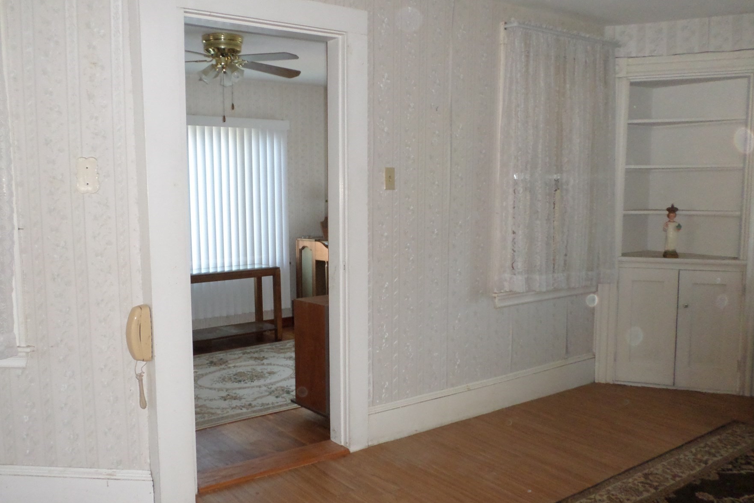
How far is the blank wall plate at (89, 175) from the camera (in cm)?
243.3
